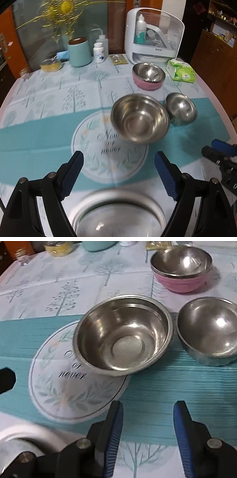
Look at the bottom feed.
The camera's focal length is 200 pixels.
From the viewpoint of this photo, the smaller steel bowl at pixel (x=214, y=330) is 28.4 centimeters away.
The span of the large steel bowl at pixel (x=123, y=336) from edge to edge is 15.1 centimeters.
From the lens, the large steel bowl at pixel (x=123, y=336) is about 33.5 centimeters away.
